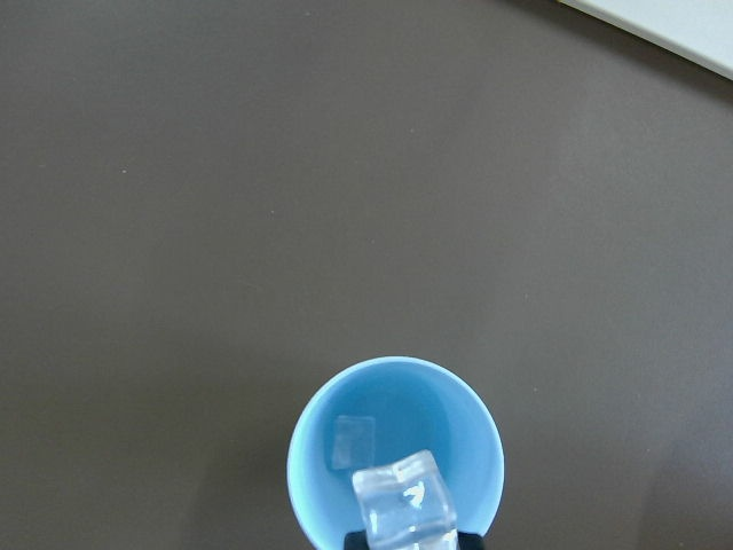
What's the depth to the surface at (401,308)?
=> Depth: 28.0 centimetres.
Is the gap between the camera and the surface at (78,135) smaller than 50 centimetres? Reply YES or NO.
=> YES
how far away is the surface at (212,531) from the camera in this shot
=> I'd estimate 25.7 centimetres.
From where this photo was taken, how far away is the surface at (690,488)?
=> Looks like 26.9 centimetres.
